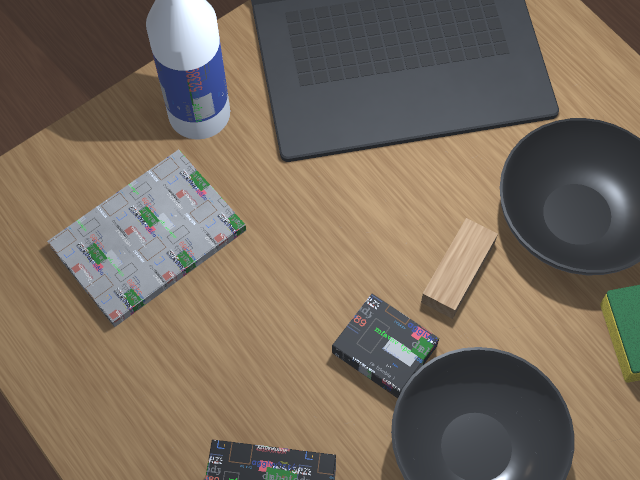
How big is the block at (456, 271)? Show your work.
Physical size: about 11.1 cm
Opposite edges: (436, 309), (482, 226)
Size in pixels = sqrt((482 - 436)^2 + (309 - 226)^2) = 95 px
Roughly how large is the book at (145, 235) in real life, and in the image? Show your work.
Physical size: about 18.9 cm
Opposite edges: (80, 284), (212, 187)
Size in pixels = sqrt((212 - 80)^2 + (284 - 187)^2) = 164 px
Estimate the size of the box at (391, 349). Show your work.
Physical size: about 9.2 cm
Opposite edges: (350, 321), (419, 368)
Size in pixels = sqrt((419 - 350)^2 + (368 - 321)^2) = 83 px
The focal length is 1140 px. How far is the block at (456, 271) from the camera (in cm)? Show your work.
Depth = focal length * physical size / size in pixels = 1140 * 11.1 / 95 = 133.2 cm
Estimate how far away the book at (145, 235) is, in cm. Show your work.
Depth = focal length * physical size / size in pixels = 1140 * 18.9 / 164 = 131.4 cm
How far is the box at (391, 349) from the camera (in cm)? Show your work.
Depth = focal length * physical size / size in pixels = 1140 * 9.2 / 83 = 126.4 cm
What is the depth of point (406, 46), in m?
1.41
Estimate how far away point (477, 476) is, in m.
1.20
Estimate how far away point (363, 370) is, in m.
1.23
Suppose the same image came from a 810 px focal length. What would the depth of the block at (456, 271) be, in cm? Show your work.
Depth = focal length * physical size / size in pixels = 810 * 11.1 / 95 = 94.6 cm
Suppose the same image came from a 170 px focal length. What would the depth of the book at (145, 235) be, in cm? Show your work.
Depth = focal length * physical size / size in pixels = 170 * 18.9 / 164 = 19.6 cm
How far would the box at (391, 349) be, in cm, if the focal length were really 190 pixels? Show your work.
Depth = focal length * physical size / size in pixels = 190 * 9.2 / 83 = 21.1 cm
